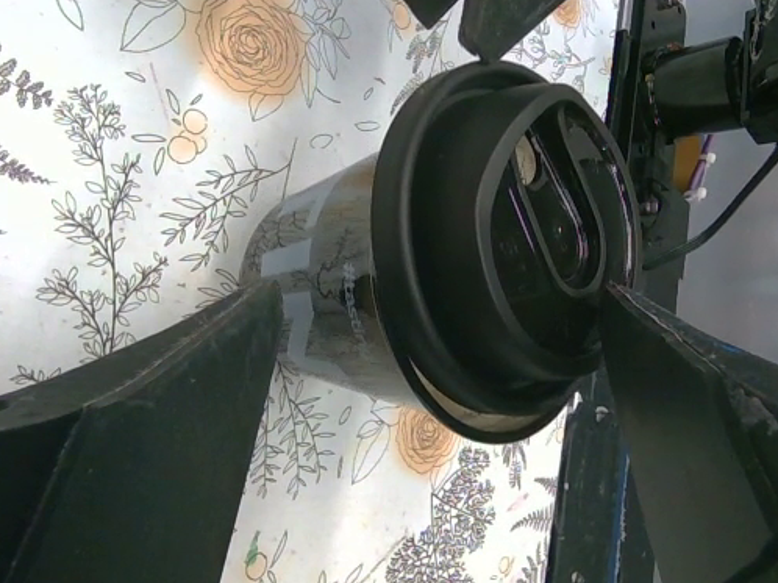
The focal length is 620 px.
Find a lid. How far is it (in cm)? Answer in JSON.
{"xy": [505, 228], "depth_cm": 13.3}
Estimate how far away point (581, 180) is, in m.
0.148
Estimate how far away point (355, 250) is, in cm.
14.2
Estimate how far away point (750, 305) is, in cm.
59.2
